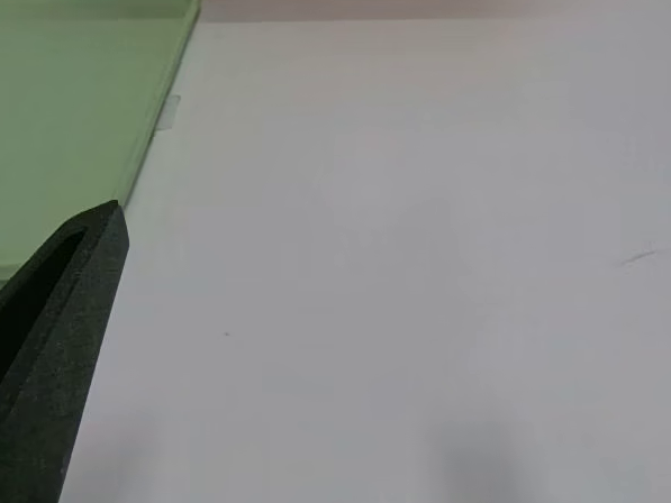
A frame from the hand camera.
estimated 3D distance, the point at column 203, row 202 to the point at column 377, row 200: 7.0 cm.
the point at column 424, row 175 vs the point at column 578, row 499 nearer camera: The point at column 578, row 499.
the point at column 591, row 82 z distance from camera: 36.3 cm.
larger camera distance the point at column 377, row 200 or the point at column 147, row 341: The point at column 377, row 200.
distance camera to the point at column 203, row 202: 29.7 cm.
